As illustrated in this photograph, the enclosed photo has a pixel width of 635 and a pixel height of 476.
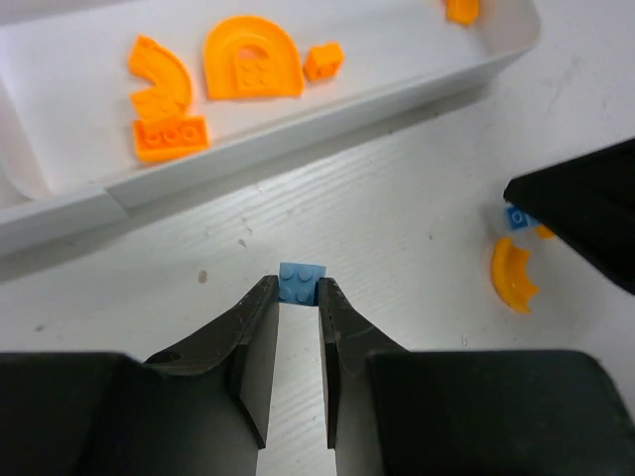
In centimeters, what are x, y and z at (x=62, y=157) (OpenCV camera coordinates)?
(-11.5, -3.8, 17.1)

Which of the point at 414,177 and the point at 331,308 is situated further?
the point at 414,177

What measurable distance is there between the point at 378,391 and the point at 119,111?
0.188 meters

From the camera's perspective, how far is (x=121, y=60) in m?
0.183

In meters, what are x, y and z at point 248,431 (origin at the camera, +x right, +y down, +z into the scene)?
(-0.018, 0.047, 0.096)

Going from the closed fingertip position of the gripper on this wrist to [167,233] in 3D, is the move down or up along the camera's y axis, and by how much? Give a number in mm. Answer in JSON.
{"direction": "up", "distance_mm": 21}

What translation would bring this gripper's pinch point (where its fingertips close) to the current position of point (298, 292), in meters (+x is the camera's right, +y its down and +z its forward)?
(-0.002, 0.002, 0.000)

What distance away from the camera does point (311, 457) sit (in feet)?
0.606

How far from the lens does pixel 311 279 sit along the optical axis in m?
0.152

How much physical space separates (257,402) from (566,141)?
0.256 m

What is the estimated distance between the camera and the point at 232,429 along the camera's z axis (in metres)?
0.078

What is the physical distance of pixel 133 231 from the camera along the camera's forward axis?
0.178 m

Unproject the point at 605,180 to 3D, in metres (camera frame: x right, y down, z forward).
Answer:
(0.123, -0.027, 0.165)

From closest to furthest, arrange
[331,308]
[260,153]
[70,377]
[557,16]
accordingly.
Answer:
[70,377], [331,308], [260,153], [557,16]

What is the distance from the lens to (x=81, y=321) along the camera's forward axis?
0.168 metres

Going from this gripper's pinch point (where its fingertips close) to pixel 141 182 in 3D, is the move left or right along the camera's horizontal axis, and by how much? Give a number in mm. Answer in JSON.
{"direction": "left", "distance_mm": 64}

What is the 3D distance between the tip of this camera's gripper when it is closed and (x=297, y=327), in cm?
4.9

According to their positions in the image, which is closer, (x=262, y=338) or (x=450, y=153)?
(x=262, y=338)

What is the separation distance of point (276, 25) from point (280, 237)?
0.108 m

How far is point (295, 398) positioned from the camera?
7.35 inches

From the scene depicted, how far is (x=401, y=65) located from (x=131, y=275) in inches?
7.25

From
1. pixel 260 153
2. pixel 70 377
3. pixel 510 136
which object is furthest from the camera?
pixel 510 136

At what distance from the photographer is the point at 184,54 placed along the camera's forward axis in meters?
0.191

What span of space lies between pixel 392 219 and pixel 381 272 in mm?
30

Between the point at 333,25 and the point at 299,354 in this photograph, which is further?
the point at 333,25

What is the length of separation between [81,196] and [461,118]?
204mm

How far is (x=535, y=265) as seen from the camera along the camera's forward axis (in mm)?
233
